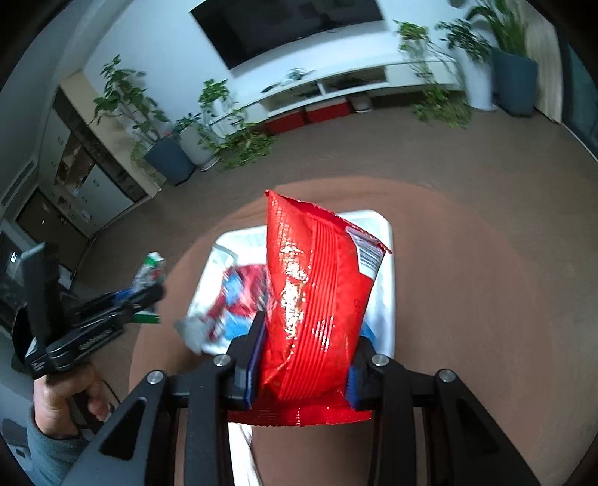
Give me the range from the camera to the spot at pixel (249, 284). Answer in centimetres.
24.7
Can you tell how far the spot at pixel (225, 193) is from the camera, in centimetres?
148.7
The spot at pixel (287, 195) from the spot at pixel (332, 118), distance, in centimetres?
151.8
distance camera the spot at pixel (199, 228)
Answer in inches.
54.5
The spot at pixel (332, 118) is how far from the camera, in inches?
59.7
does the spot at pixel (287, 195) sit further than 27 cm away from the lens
yes
